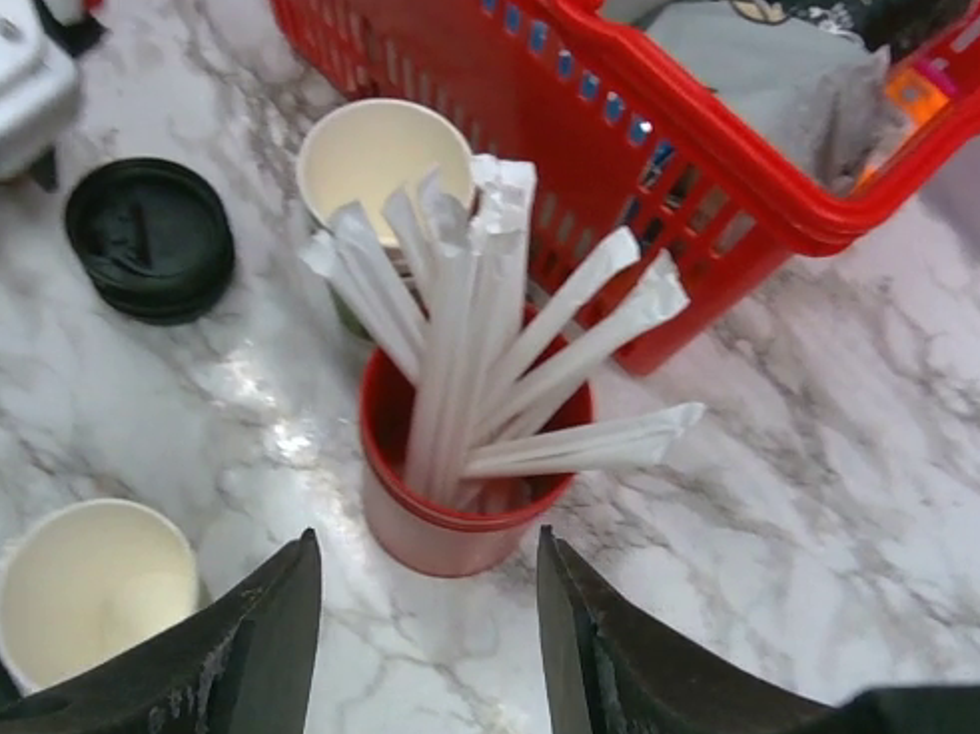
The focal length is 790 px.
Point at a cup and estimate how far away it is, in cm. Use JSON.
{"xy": [98, 579], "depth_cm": 41.6}
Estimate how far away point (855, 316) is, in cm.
56.1
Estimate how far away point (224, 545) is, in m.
0.462
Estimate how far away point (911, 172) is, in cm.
29.3
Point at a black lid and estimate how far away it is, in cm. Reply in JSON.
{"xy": [146, 224], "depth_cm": 47.4}
